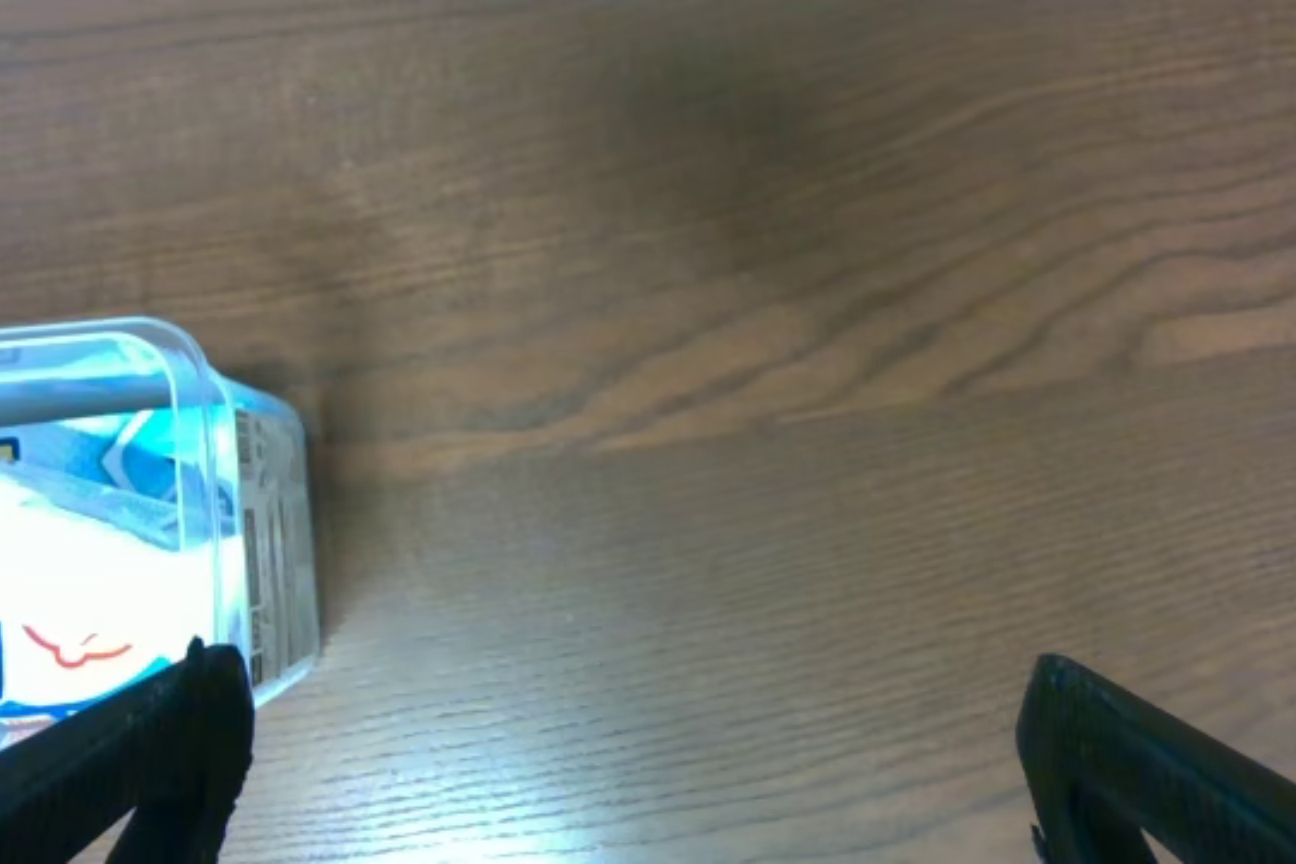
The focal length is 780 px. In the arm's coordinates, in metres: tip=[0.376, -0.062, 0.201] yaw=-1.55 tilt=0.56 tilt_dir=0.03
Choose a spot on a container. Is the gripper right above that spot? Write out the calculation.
Container: pixel (94, 399)
Going straight down, the gripper lands at: (639, 588)
Offset right in the picture ≈ -0.192 m
Offset up in the picture ≈ 0.068 m
Picture right, in the arm's axes = (cos(yaw), sin(yaw)) = (cos(-1.55), sin(-1.55)) = (0.021, -1.000)
Picture up, in the arm's axes = (-sin(yaw), cos(yaw)) = (1.000, 0.021)
Move = offset right × picture right + offset up × picture up = -0.192 × (0.021, -1.000) + 0.068 × (1.000, 0.021) = (0.064, 0.193) m
Goal = tip + move = (0.376, -0.062) + (0.064, 0.193) = (0.440, 0.131) m
Distance to move = √(0.064² + 0.193²) = 0.203 m
Lined up (within 0.02 m)? 0.203 ≥ 0.02, so no
